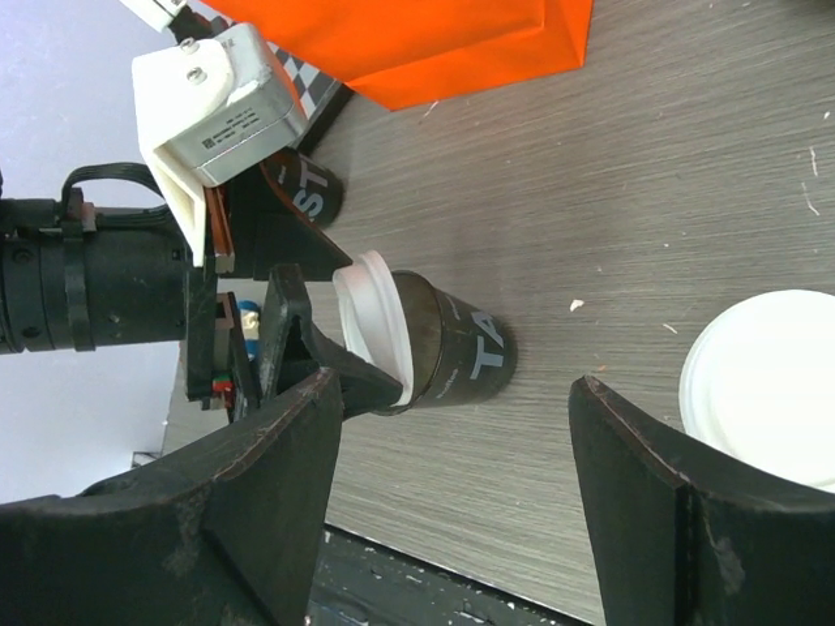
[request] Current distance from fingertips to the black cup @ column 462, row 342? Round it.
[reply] About 0.19 metres.
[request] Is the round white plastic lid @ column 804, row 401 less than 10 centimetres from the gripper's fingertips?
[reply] No.
